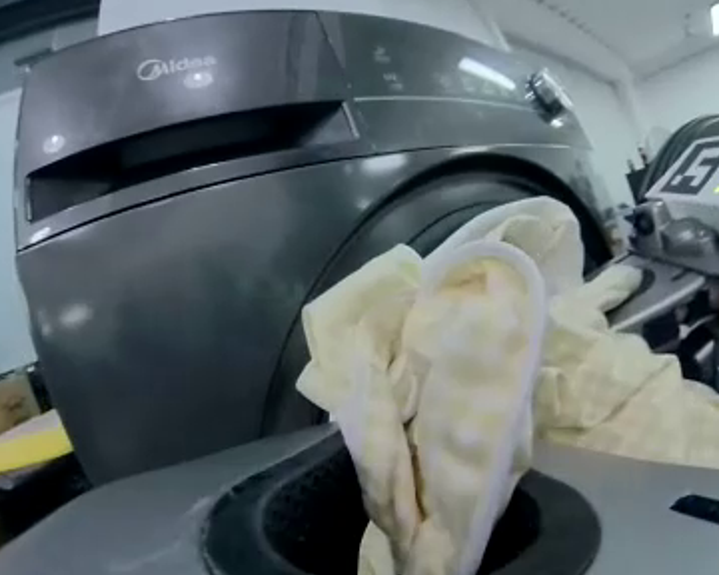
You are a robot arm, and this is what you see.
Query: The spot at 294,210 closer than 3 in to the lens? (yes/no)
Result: No
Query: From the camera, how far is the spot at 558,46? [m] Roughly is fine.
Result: 2.38 m from the camera.
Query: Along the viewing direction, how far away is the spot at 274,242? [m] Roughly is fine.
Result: Somewhere near 0.15 m.
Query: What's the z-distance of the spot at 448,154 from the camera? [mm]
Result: I'd estimate 192 mm.
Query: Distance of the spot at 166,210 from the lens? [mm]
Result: Estimated at 130 mm.
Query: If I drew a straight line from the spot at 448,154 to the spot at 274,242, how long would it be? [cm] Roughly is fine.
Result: Around 13 cm.
